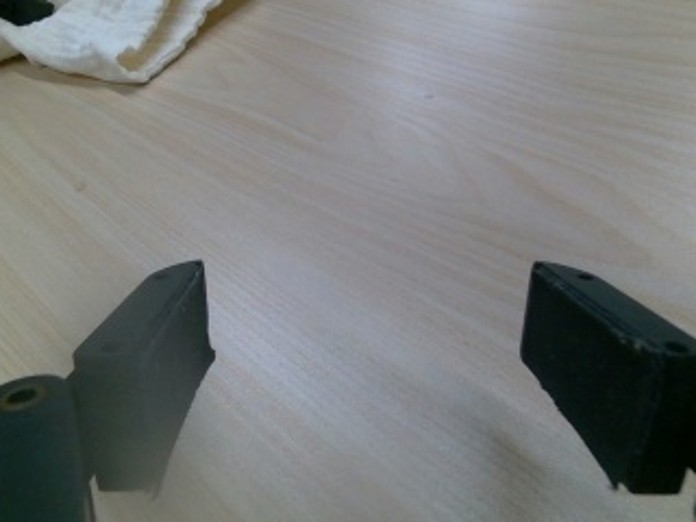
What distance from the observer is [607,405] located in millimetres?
76

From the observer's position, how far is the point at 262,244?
173 millimetres

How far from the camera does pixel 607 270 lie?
5.97 inches

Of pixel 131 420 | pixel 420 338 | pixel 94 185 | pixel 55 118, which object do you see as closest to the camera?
pixel 131 420

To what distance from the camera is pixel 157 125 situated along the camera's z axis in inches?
8.95

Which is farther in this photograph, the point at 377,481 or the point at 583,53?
the point at 583,53

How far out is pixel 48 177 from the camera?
0.696 ft

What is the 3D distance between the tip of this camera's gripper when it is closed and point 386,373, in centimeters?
3.7

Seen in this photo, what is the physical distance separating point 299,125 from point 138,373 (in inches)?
6.66

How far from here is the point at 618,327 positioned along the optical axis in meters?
0.074

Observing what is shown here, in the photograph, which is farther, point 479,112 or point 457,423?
point 479,112

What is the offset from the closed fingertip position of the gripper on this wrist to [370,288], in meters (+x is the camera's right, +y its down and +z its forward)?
(0.004, 0.003, 0.044)

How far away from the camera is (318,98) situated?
0.224 metres

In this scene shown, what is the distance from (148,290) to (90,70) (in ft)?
0.792

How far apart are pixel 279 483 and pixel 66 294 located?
0.108 metres

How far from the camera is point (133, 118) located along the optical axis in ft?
0.765

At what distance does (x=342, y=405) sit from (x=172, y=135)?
0.511ft

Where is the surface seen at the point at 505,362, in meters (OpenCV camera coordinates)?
(0.045, 0.029, 0.137)

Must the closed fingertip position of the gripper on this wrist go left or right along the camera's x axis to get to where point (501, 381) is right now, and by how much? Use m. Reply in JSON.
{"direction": "right", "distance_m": 0.040}

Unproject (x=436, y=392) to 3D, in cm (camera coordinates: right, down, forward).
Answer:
(2.4, 3.7, 13.3)

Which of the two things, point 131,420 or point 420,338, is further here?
point 420,338

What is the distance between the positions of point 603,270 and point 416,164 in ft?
0.254

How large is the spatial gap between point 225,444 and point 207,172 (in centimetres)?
11.7

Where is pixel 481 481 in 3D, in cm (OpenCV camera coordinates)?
(3.3, 5.5, 11.8)

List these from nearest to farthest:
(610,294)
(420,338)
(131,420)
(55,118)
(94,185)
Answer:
1. (131,420)
2. (610,294)
3. (420,338)
4. (94,185)
5. (55,118)

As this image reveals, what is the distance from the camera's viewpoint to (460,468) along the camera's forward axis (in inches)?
4.75

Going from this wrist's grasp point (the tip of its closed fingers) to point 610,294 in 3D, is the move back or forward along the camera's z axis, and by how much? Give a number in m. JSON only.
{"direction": "back", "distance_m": 0.029}
